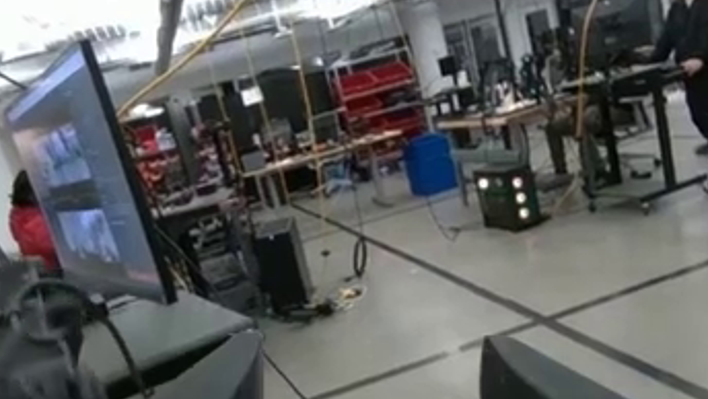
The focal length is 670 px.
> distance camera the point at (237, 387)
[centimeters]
8.3 centimeters
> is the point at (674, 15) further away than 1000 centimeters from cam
No
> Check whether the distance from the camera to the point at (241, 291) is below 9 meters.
Yes
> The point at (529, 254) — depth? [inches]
175.0 inches
